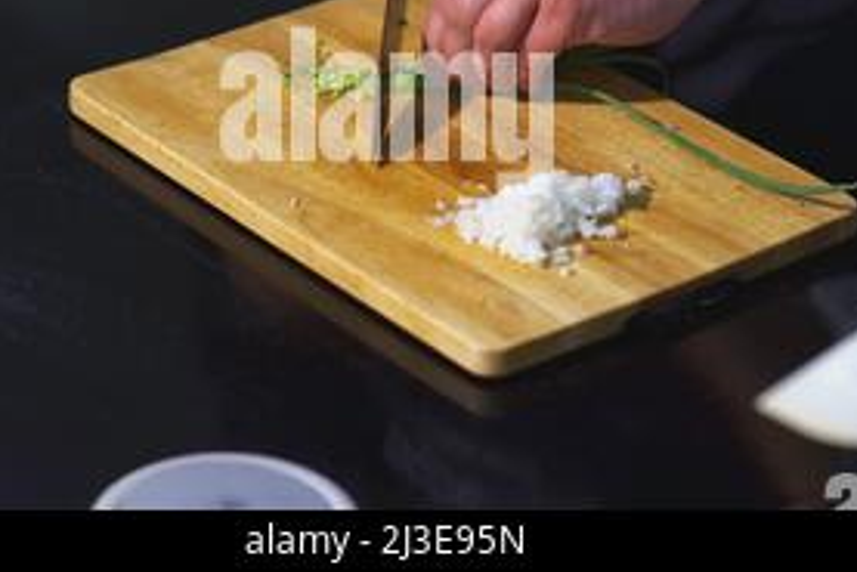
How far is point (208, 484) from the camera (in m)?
1.298
